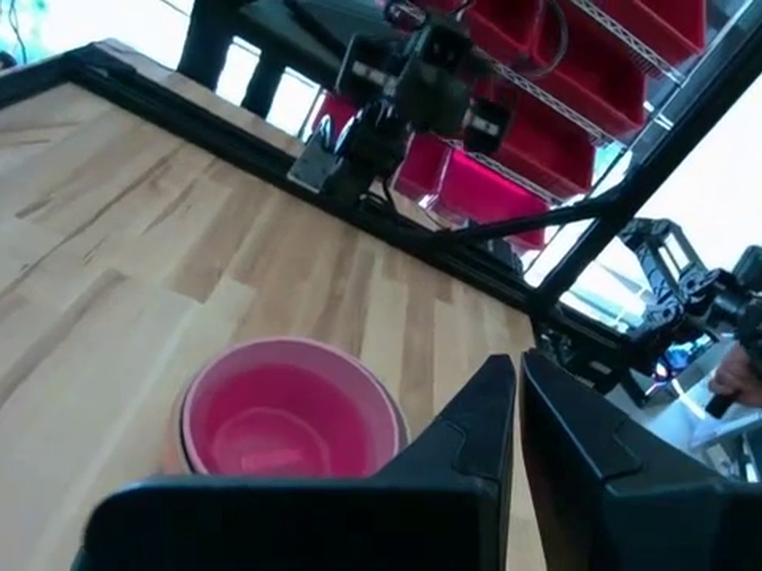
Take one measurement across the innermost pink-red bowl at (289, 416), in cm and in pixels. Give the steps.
True size ≈ 15.4 cm
Opposite edges: (183, 405), (397, 409)
Size in pixels = sqrt((397 - 183)^2 + (409 - 405)^2) = 214 px
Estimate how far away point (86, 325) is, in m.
0.42
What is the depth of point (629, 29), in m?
2.15
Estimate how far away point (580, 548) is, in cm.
6.4
